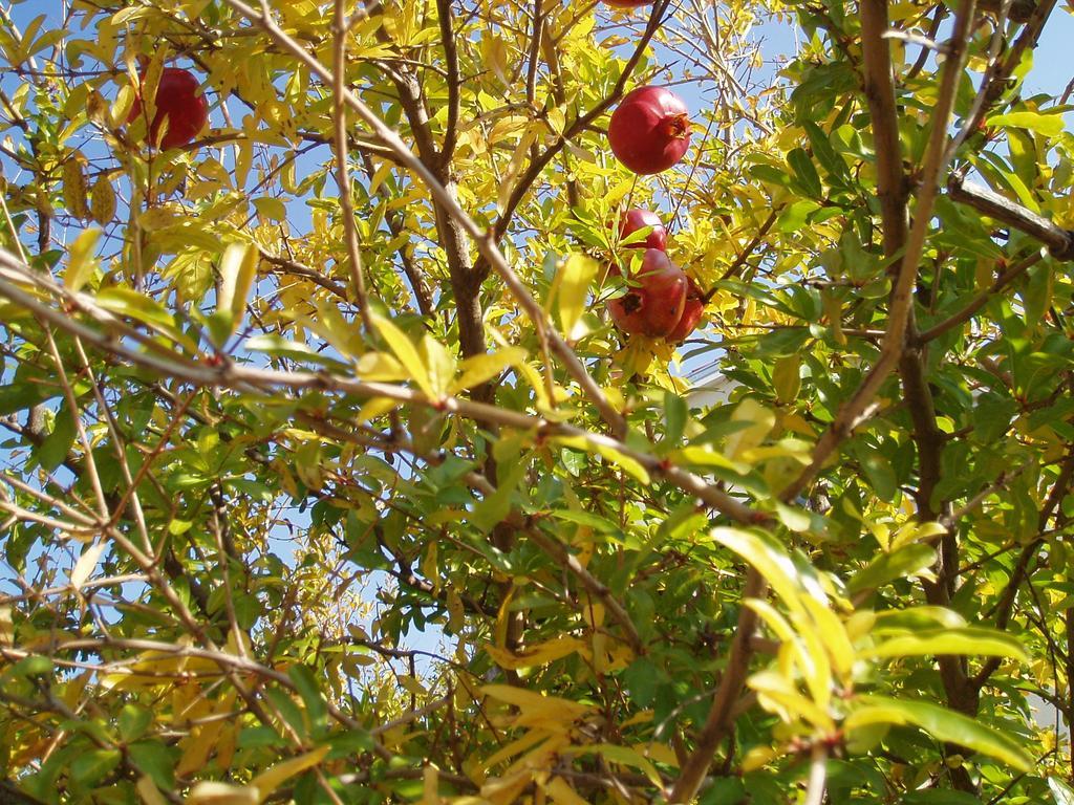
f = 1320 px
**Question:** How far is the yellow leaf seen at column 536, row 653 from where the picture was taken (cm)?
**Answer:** 73

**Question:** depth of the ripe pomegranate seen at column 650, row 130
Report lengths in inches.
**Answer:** 42

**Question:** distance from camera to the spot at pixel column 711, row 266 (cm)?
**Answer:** 112

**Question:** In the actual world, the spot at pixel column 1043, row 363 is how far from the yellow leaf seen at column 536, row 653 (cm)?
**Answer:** 36

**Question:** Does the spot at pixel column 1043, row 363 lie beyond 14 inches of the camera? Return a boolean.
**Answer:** true

